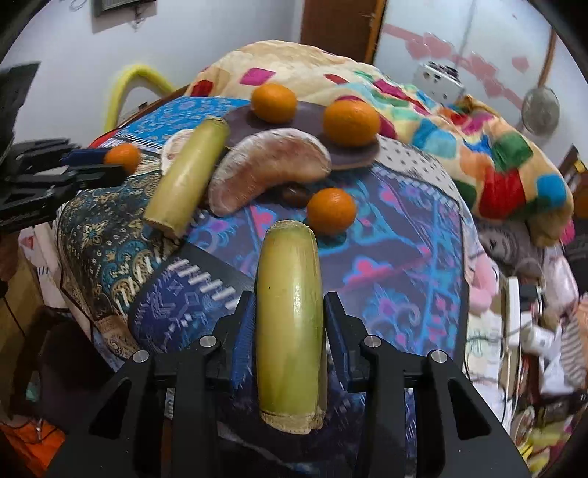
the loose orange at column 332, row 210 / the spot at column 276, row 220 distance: 4.6 centimeters
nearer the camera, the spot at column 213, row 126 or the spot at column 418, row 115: The spot at column 213, row 126
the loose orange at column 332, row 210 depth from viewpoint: 15.2 centimeters
